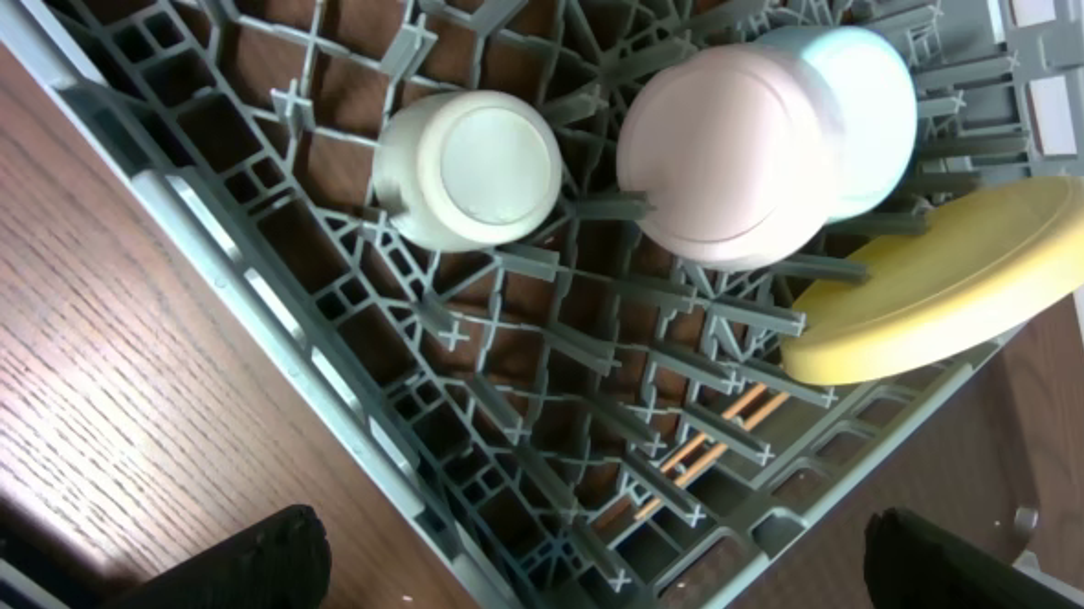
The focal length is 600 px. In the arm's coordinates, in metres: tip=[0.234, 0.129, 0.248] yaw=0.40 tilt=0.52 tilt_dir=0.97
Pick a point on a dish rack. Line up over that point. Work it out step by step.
Dish rack: pixel (276, 314)
Spot straight below the gripper: (385, 316)
Error right in the image ≈ -0.048 m
Error up in the image ≈ 0.014 m
Image right, in the arm's axes = (cos(yaw), sin(yaw)) = (cos(0.40), sin(0.40)) = (0.921, 0.389)
Image up, in the arm's axes = (-sin(yaw), cos(yaw)) = (-0.389, 0.921)
Move = error right × image right + error up × image up = -0.048 × (0.921, 0.389) + 0.014 × (-0.389, 0.921) = (-0.050, -0.006) m
New position = tip + move = (0.234, 0.129) + (-0.050, -0.006) = (0.184, 0.123) m
Length of the move = √((-0.050)² + (-0.006)²) = 0.050 m
Already lined up (within 0.02 m)? 0.050 ≥ 0.02, so no
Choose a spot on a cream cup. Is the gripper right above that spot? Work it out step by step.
Cream cup: pixel (466, 169)
Spot straight below the gripper: (385, 316)
Error right in the image ≈ 0.022 m
Error up in the image ≈ 0.070 m
Image right, in the arm's axes = (cos(yaw), sin(yaw)) = (cos(0.40), sin(0.40)) = (0.921, 0.389)
Image up, in the arm's axes = (-sin(yaw), cos(yaw)) = (-0.389, 0.921)
Move = error right × image right + error up × image up = 0.022 × (0.921, 0.389) + 0.070 × (-0.389, 0.921) = (-0.007, 0.073) m
New position = tip + move = (0.234, 0.129) + (-0.007, 0.073) = (0.227, 0.202) m
Length of the move = √((-0.007)² + 0.073²) = 0.073 m
Lined up (within 0.02 m)? 0.073 ≥ 0.02, so no
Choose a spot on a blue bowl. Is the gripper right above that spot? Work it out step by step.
Blue bowl: pixel (866, 110)
Spot straight below the gripper: (385, 316)
Error right in the image ≈ 0.243 m
Error up in the image ≈ 0.111 m
Image right, in the arm's axes = (cos(yaw), sin(yaw)) = (cos(0.40), sin(0.40)) = (0.921, 0.389)
Image up, in the arm's axes = (-sin(yaw), cos(yaw)) = (-0.389, 0.921)
Move = error right × image right + error up × image up = 0.243 × (0.921, 0.389) + 0.111 × (-0.389, 0.921) = (0.181, 0.197) m
New position = tip + move = (0.234, 0.129) + (0.181, 0.197) = (0.415, 0.326) m
Length of the move = √(0.181² + 0.197²) = 0.268 m
Lined up (within 0.02 m)? 0.268 ≥ 0.02, so no
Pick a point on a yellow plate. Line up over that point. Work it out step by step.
Yellow plate: pixel (963, 276)
Spot straight below the gripper: (385, 316)
Error right in the image ≈ 0.241 m
Error up in the image ≈ 0.027 m
Image right, in the arm's axes = (cos(yaw), sin(yaw)) = (cos(0.40), sin(0.40)) = (0.921, 0.389)
Image up, in the arm's axes = (-sin(yaw), cos(yaw)) = (-0.389, 0.921)
Move = error right × image right + error up × image up = 0.241 × (0.921, 0.389) + 0.027 × (-0.389, 0.921) = (0.211, 0.119) m
New position = tip + move = (0.234, 0.129) + (0.211, 0.119) = (0.445, 0.248) m
Length of the move = √(0.211² + 0.119²) = 0.242 m
Already lined up (within 0.02 m)? 0.242 ≥ 0.02, so no
